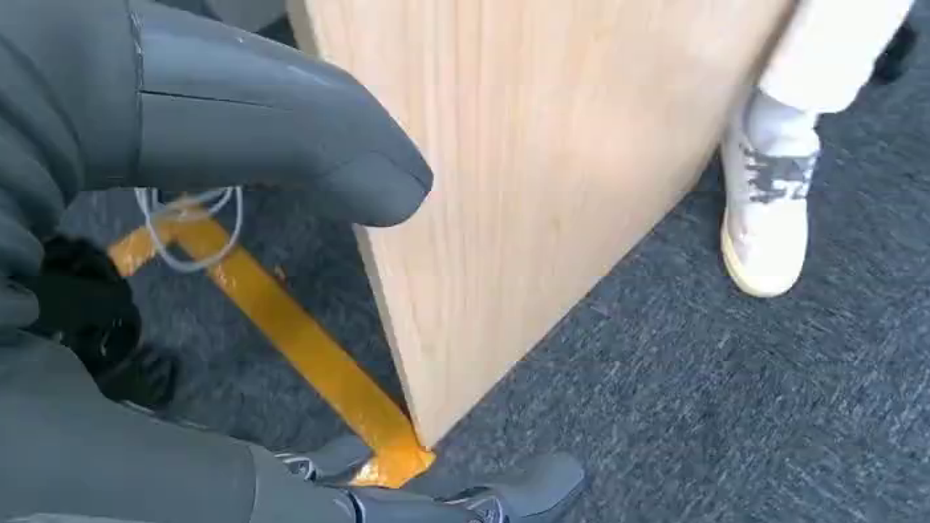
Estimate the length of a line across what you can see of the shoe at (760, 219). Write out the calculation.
Physical size: about 20.0 cm
Edge pixels: (751, 294), (770, 144)
Size in pixels = sqrt((770 - 751)^2 + (294 - 144)^2) = 151 px
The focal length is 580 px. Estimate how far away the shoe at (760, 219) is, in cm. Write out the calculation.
Depth = focal length * physical size / size in pixels = 580 * 20.0 / 151 = 76.8 cm
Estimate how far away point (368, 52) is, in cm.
23.0
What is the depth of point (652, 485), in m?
0.692
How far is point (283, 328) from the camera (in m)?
0.829
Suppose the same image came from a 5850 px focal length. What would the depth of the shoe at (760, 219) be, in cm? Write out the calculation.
Depth = focal length * physical size / size in pixels = 5850 * 20.0 / 151 = 774.8 cm
